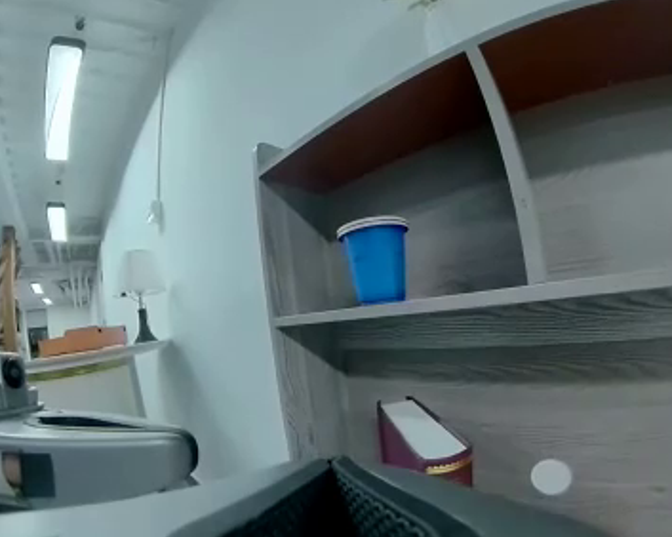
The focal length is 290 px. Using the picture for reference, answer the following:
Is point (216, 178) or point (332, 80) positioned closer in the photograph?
point (332, 80)

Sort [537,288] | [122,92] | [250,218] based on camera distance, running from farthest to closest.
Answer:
[122,92] > [250,218] > [537,288]

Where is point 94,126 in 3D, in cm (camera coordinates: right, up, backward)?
(-196.3, 126.7, -192.3)

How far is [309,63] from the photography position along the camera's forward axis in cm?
55.7

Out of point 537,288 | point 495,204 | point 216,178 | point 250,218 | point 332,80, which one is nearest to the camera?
point 537,288

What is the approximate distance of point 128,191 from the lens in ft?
6.028

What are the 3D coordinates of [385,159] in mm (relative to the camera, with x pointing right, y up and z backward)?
(68, 154, -399)

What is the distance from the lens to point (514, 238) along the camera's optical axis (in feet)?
0.977

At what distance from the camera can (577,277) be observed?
0.252m

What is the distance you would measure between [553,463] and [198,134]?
4.003 ft

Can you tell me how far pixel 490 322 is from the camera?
30.5 cm

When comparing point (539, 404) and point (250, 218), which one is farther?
point (250, 218)

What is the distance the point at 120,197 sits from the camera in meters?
2.098

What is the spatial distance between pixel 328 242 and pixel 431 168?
0.657 feet

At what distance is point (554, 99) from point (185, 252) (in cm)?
106.0

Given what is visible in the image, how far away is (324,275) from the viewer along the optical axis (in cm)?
46.4

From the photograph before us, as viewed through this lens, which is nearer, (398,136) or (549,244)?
(549,244)

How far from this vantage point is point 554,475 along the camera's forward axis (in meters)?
0.233

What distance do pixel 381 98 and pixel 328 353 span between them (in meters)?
0.348

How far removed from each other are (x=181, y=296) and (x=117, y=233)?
182.4 cm

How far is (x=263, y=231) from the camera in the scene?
0.396 metres

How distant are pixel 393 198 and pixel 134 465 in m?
0.403

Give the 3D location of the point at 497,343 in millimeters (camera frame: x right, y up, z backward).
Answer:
(188, -81, -299)
